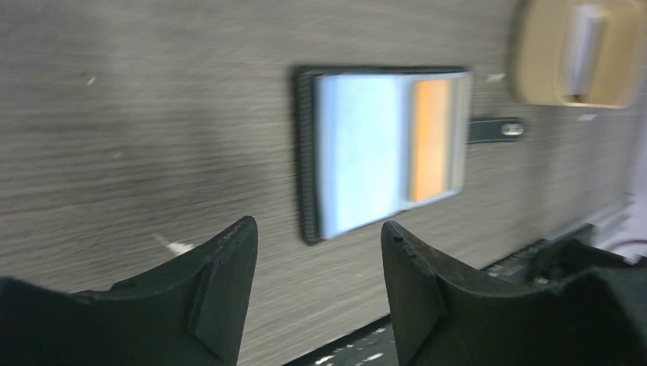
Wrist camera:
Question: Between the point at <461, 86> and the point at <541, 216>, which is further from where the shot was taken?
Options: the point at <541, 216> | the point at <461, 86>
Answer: the point at <541, 216>

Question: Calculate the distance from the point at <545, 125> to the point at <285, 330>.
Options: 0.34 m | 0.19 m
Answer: 0.34 m

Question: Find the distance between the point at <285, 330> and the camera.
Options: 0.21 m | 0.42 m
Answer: 0.21 m

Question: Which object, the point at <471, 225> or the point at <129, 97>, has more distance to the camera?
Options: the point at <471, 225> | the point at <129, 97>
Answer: the point at <471, 225>

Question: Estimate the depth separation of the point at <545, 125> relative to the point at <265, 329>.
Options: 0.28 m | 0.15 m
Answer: 0.15 m

